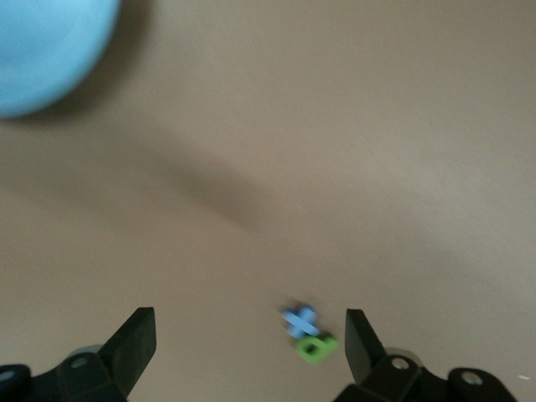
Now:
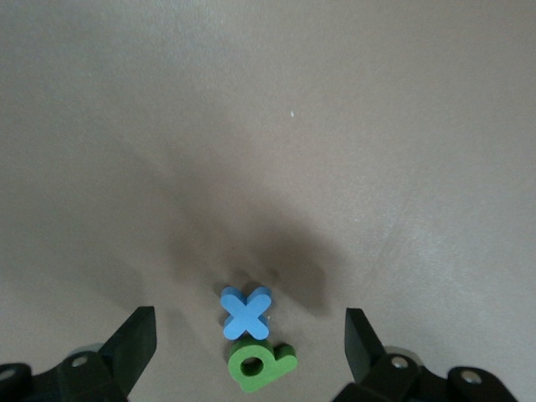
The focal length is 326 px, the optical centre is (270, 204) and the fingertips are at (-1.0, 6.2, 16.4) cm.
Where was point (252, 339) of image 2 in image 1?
[308, 334]
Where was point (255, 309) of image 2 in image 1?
[305, 318]
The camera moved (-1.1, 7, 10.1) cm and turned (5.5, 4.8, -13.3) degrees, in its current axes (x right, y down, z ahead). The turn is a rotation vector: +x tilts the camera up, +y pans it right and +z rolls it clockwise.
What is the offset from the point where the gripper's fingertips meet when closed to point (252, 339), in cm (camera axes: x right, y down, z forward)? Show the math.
Same point in image 1: (308, 334)
Lens distortion: small
Corrected for the turn = (308, 334) rotated by (-5.5, -4.8, 13.3) degrees = (246, 374)
Shift in y = 374 − 339 = 35 px
Pixels from centre = 374 − 204 = 170 px
Depth = (focal length × move down − pixels from centre × move ahead) ÷ shift = (326 × 7 − 170 × 10.1) ÷ 35 = (2282 − 1717) ÷ 35 = 565 ÷ 35 = 16.1 cm
Right of the camera = (x − centre x) × depth ÷ focal length = (252 − 270) × 16.1 ÷ 326 = -0.9 cm
Down from the camera = (y − centre y) × depth ÷ focal length = (339 − 204) × 16.1 ÷ 326 = 6.7 cm
Offset = (right, down, depth) − fingertips = (-0.9, 6.7, 16.1) − (-1.0, 6.2, 16.4) = (0.1, 0.5, -0.3) cm
Between the fingers? yes
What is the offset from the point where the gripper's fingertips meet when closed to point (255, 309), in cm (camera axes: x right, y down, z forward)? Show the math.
Same point in image 1: (305, 318)
Lens distortion: small
Corrected for the turn = (305, 318) rotated by (-5.5, -4.8, 13.3) degrees = (247, 356)
Shift in y = 356 − 309 = 47 px
Pixels from centre = 356 − 204 = 152 px
Depth = (focal length × move down − pixels from centre × move ahead) ÷ shift = (326 × 7 − 152 × 10.1) ÷ 47 = (2282 − 1535.2) ÷ 47 = 746.8 ÷ 47 = 15.9 cm
Right of the camera = (x − centre x) × depth ÷ focal length = (255 − 270) × 15.9 ÷ 326 = -0.7 cm
Down from the camera = (y − centre y) × depth ÷ focal length = (309 − 204) × 15.9 ÷ 326 = 5.1 cm
Offset = (right, down, depth) − fingertips = (-0.7, 5.1, 15.9) − (-1.0, 6.2, 16.4) = (0.3, -1.1, -0.5) cm
Between the fingers? maybe
